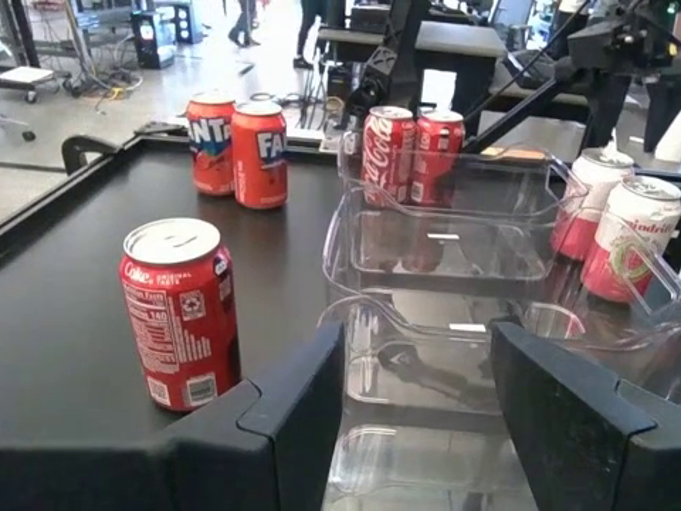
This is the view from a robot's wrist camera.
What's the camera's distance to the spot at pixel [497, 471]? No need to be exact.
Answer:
The spot at pixel [497, 471] sits about 29 centimetres away.
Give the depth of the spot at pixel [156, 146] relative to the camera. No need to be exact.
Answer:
Around 78 centimetres.
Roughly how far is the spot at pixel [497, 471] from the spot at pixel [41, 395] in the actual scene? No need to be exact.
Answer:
Close to 32 centimetres.
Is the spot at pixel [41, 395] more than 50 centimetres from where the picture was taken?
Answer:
no
